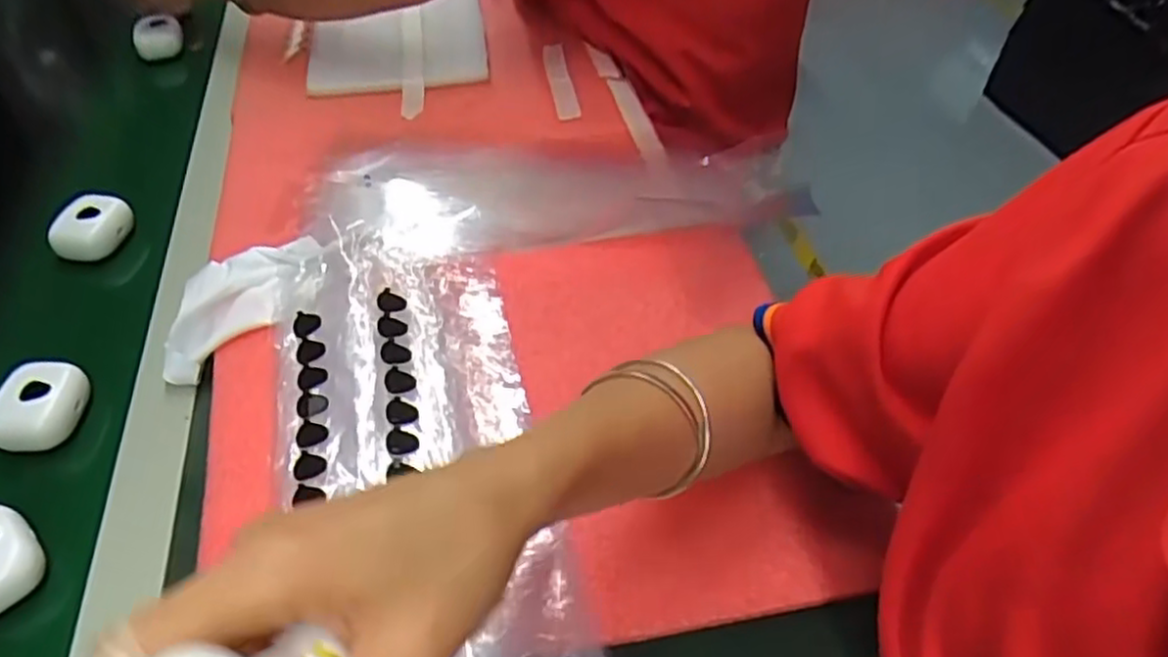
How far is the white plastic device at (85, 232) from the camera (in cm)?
53.8
